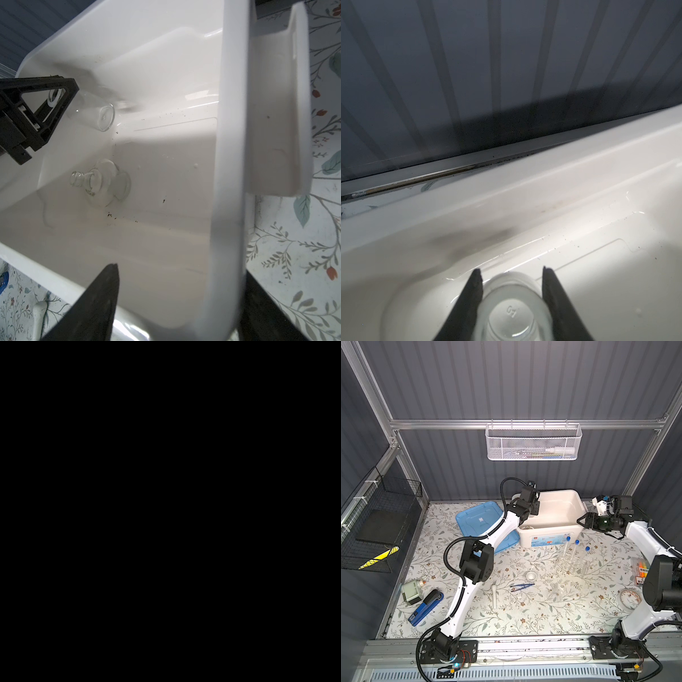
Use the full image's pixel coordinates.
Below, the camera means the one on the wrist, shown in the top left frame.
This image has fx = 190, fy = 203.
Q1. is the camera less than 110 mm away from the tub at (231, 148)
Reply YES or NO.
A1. YES

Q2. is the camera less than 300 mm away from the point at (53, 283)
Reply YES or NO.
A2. YES

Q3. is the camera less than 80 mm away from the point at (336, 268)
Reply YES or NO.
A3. NO

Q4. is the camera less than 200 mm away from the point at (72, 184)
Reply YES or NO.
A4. NO

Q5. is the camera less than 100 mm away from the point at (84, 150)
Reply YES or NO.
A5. NO

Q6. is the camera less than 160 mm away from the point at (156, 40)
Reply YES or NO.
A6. NO

